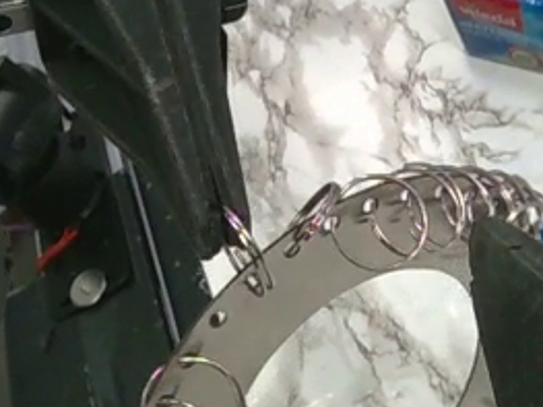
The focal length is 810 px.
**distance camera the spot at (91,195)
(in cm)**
63.1 centimetres

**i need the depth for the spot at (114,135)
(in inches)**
7.7 inches

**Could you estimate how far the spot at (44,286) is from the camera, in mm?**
619 millimetres

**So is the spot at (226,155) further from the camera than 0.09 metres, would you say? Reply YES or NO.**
YES

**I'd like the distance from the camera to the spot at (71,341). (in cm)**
58.3 centimetres

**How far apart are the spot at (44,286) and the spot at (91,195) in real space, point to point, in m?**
0.077 metres

